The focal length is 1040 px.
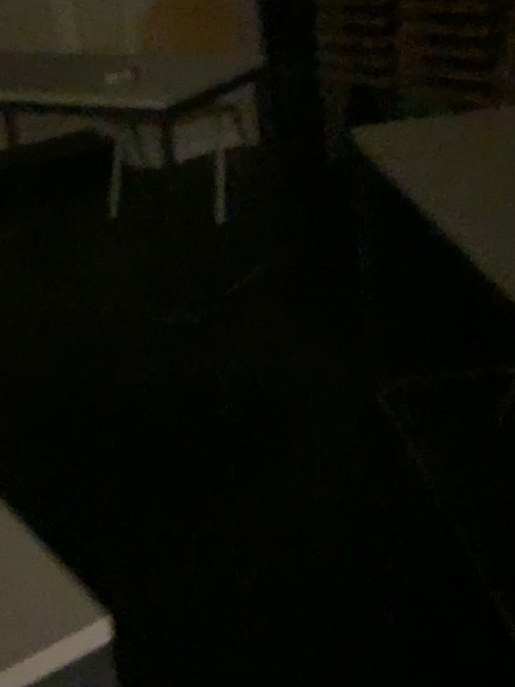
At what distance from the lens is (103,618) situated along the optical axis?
3.38 ft

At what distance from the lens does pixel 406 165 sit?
7.12ft

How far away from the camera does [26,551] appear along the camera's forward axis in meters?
1.08

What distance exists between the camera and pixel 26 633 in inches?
38.3

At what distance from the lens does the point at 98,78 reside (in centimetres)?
341
